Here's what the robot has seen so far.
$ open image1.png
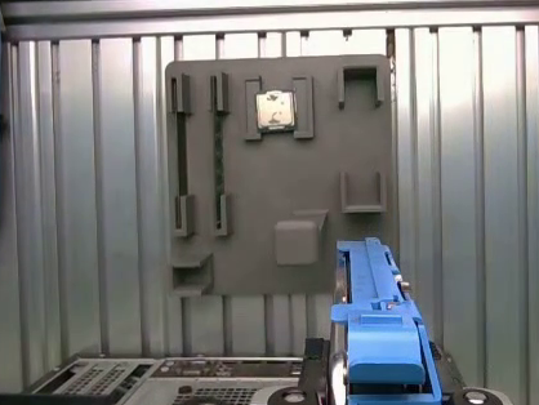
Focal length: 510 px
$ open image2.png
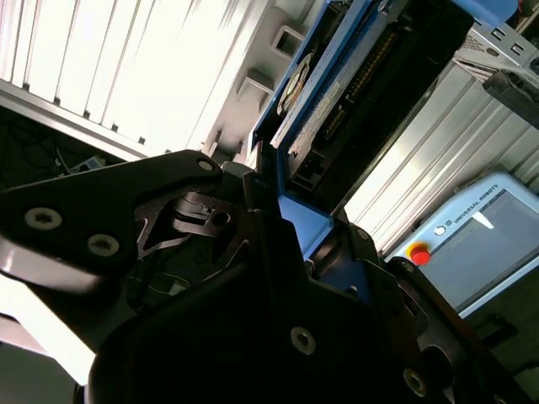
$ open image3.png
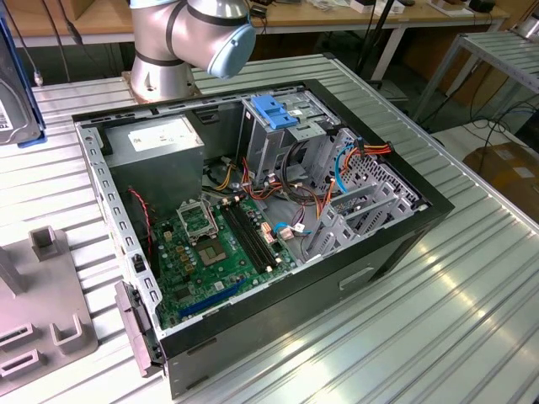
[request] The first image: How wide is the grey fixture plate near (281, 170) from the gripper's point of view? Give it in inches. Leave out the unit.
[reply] 7.9
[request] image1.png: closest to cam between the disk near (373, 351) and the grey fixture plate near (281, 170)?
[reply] disk
